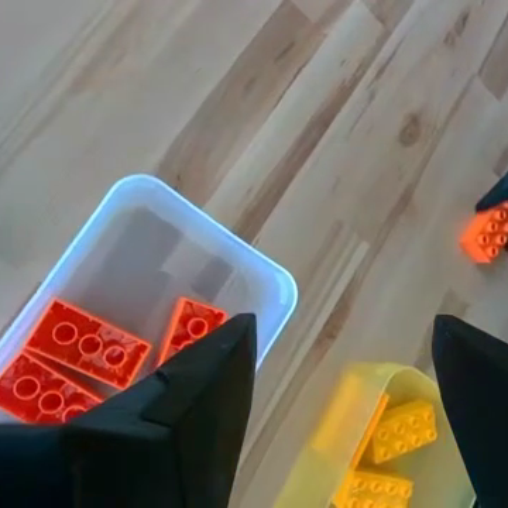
Which vertical image direction gets the gripper lined up with the yellow tray at (431, 466)? Answer: Down.
Right or left: which way would the studded orange-yellow block at (491, 227) need to move to be horizontally centred in the frame? Answer: Left.
Relative to the yellow tray at (431, 466), tell me if the red block at (199, 318) is right or left in the image. Answer: Left.
In the image, is the studded orange-yellow block at (491, 227) up or down from the red block at (199, 318)? Answer: Up.
